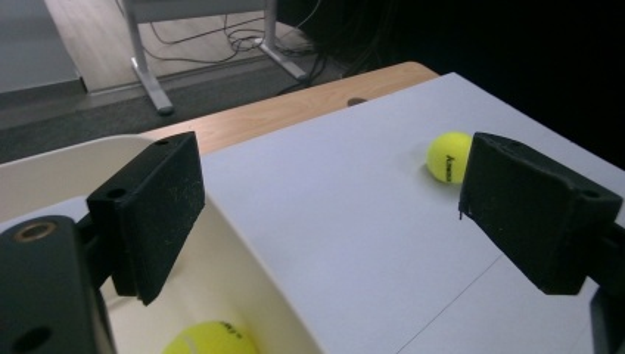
Q1. quick q: the spot at pixel (93, 106) farther from cam than the spot at pixel (524, 129)?
A1. yes

Q2. Camera distance of the spot at pixel (342, 238)? Round it. Spell it out.
A2. thirteen inches

Q3. Which is the far one, the spot at pixel (276, 121) or the spot at pixel (460, 143)?
A3. the spot at pixel (276, 121)

Q4. Could you check if the spot at pixel (314, 33) is closer to the camera than 200 inches?
A4. yes

Q5. Report the point-to-point distance between the spot at pixel (314, 33) and the spot at pixel (524, 129). Round it. Spell it out.
A5. sixty-seven inches

Q6. How far does the spot at pixel (320, 44) lie from the point of view of this shot? Round it. Spell it out.
A6. eighty-three inches

